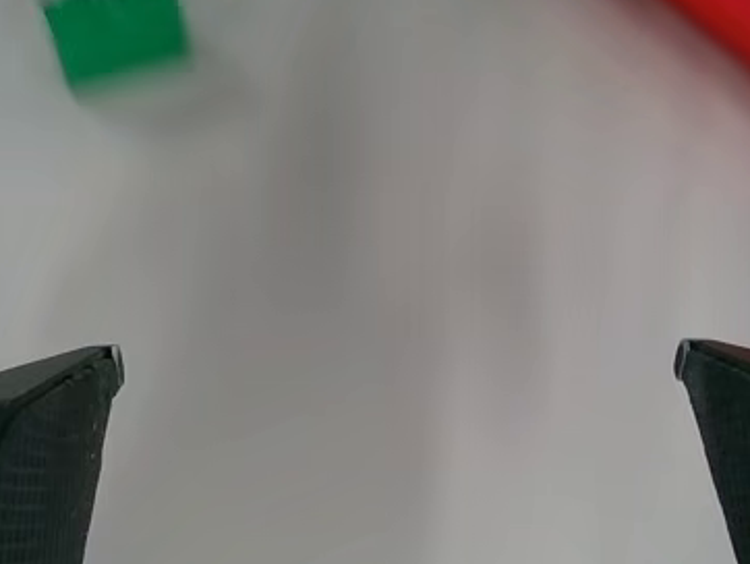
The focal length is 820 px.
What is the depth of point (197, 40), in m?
0.214
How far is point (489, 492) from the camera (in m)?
0.160
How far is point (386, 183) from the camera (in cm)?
19.5
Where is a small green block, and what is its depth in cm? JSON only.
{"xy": [117, 25], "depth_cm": 18.9}
